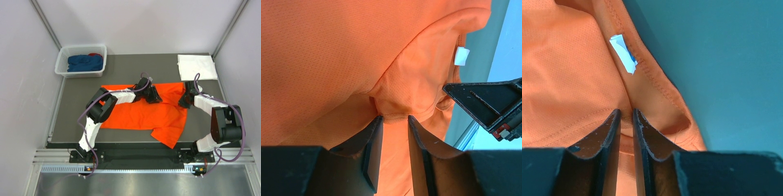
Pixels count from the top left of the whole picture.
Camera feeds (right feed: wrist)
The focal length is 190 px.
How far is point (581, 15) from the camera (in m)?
0.124
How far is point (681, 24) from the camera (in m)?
0.120
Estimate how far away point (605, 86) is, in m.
0.144
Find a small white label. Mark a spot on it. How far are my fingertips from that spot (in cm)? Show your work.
Where the fingertips would meet: at (626, 112), depth ≈ 14.9 cm
Small white label: at (623, 53), depth ≈ 12.3 cm
Forward = object depth - fingertip depth = 12.3 - 14.9 = -2.6 cm
Right of the fingertips ≈ -0.1 cm
Down from the fingertips ≈ -4.1 cm
Straight-line distance = √(forward² + right² + down²) = √((-2.6)² + (-0.1)² + (-4.1)²) = 4.9 cm
